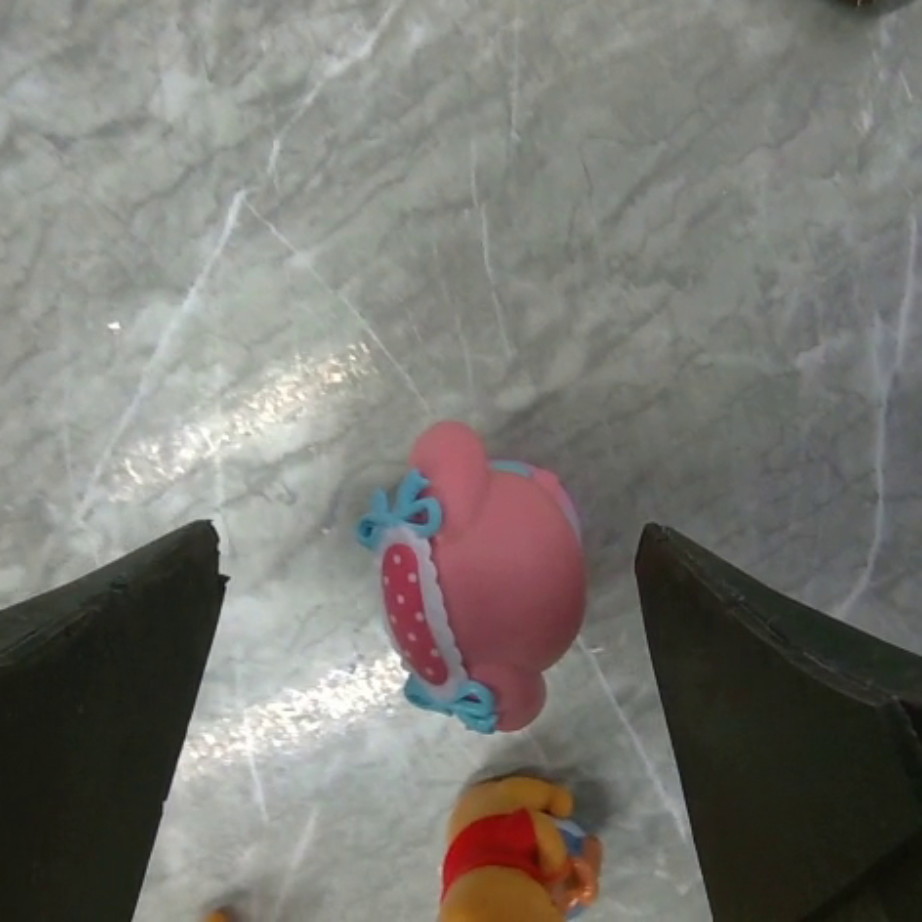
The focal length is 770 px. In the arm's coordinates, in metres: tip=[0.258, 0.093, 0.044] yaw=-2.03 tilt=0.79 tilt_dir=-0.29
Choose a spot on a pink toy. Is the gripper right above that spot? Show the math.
Pink toy: at (475, 542)
Where the gripper would land: (427, 544)
Offset right in the picture ≈ 0.012 m
Offset up in the picture ≈ 0.005 m
Picture right, in the arm's axes = (cos(yaw), sin(yaw)) = (cos(-2.03), sin(-2.03)) = (-0.443, -0.896)
Picture up, in the arm's axes = (-sin(yaw), cos(yaw)) = (0.896, -0.443)
Move = offset right · picture right + offset up · picture up = 0.012 · (-0.443, -0.896) + 0.005 · (0.896, -0.443) = (-0.001, -0.013) m
New position = tip + move = (0.258, 0.093) + (-0.001, -0.013) = (0.257, 0.080) m
Distance to move = √((-0.001)² + (-0.013)²) = 0.013 m
Lined up (within 0.02 m)? 0.013 < 0.02, so yes
